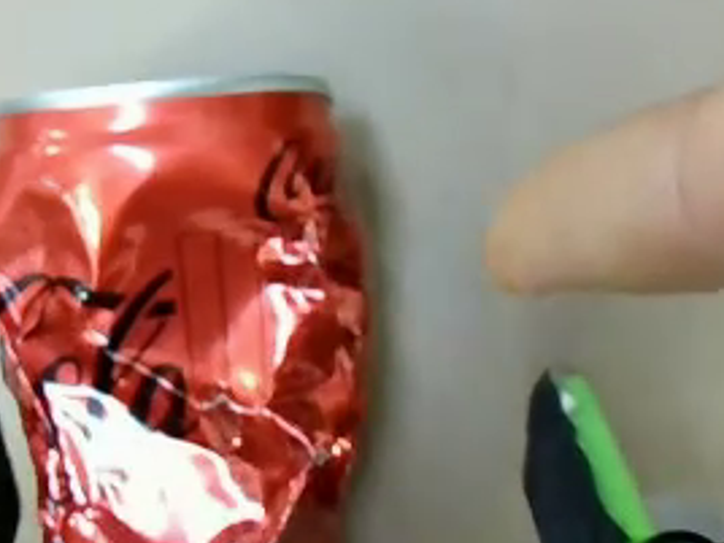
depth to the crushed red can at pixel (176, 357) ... 12.1cm
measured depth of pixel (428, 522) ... 16.5cm
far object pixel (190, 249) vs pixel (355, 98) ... pixel (355, 98)
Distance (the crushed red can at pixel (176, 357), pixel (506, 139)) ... 7.0cm
